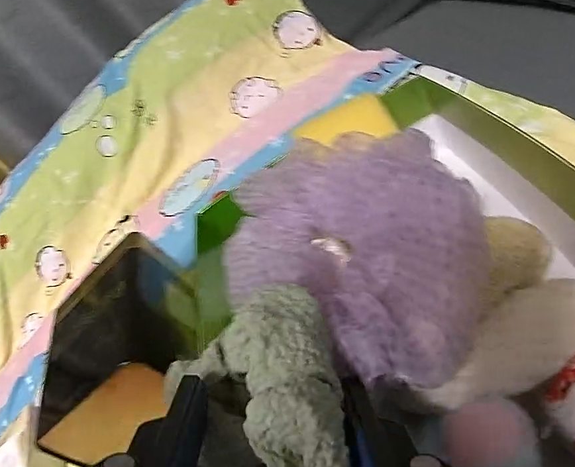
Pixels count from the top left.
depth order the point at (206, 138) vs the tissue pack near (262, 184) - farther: no tissue pack visible
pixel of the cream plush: (536, 330)
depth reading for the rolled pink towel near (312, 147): no rolled pink towel in view
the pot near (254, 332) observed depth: not in view
